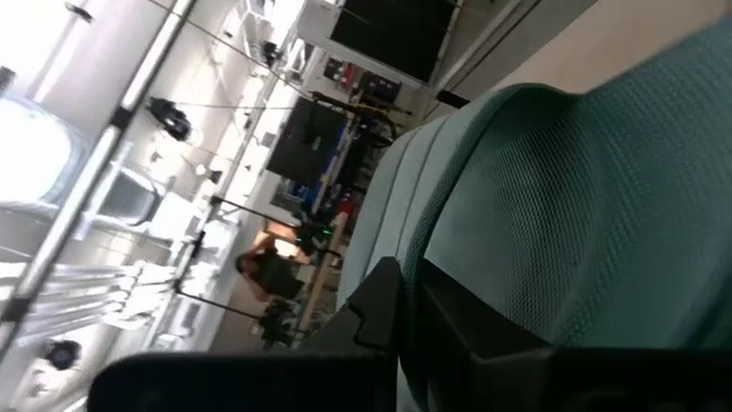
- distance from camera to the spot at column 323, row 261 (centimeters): 271.1
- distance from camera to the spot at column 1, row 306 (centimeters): 197.8
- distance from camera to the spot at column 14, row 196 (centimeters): 201.3
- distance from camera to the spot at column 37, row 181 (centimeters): 212.2
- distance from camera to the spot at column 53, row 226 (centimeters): 212.6
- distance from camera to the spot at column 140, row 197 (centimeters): 350.9
